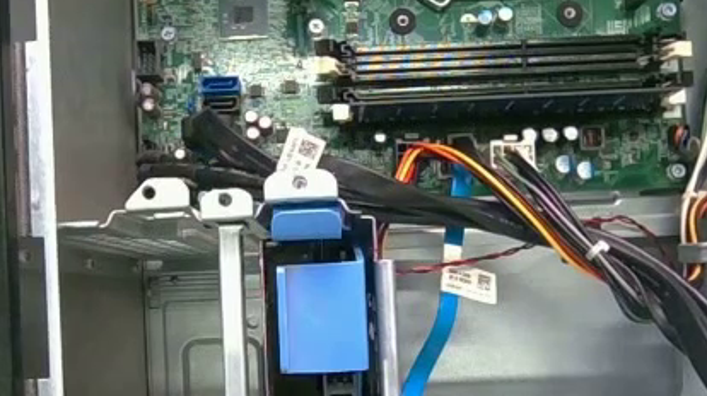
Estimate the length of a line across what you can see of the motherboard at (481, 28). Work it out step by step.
Physical size ~ 24.4 cm
Edge pixels: (137, 28), (682, 28)
Size in the image = 682 - 137 = 545 px
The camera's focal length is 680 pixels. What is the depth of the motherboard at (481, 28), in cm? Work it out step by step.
Distance from the camera = focal length * physical size / size in the image = 680 * 24.4 / 545 = 30.4 cm
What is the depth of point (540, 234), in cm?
24.9
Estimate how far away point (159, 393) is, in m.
0.31
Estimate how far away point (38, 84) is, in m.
0.15
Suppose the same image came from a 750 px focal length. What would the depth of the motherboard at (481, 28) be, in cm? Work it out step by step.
Distance from the camera = focal length * physical size / size in the image = 750 * 24.4 / 545 = 33.6 cm
